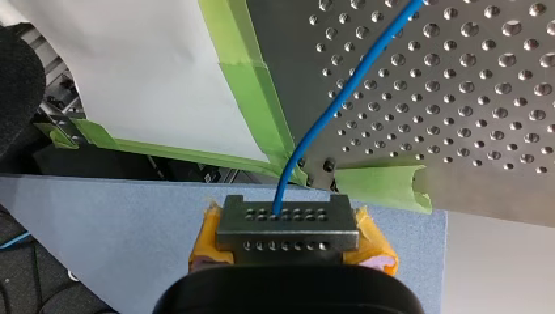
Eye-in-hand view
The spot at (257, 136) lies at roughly 15.0 inches from the camera.
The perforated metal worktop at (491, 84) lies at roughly 9.3 inches from the camera.
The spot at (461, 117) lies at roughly 10.4 inches from the camera.
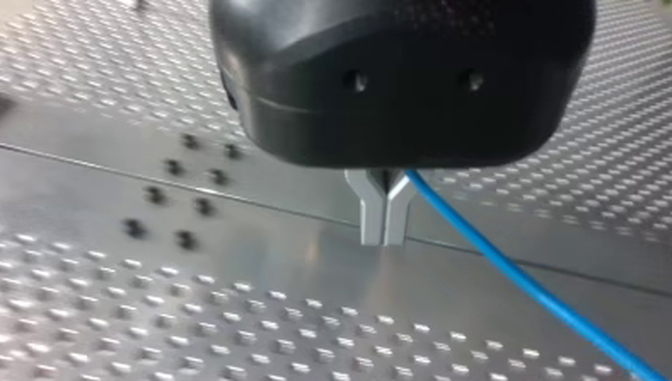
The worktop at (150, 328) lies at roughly 10.1 inches from the camera.
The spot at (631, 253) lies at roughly 13.9 inches from the camera.
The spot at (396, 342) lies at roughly 10.8 inches from the camera.
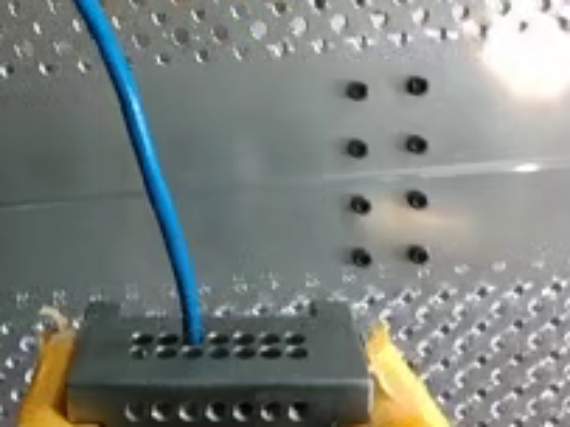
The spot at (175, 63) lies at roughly 16.9 inches from the camera.
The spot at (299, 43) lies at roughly 17.1 inches from the camera.
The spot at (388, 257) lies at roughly 18.2 inches from the camera.
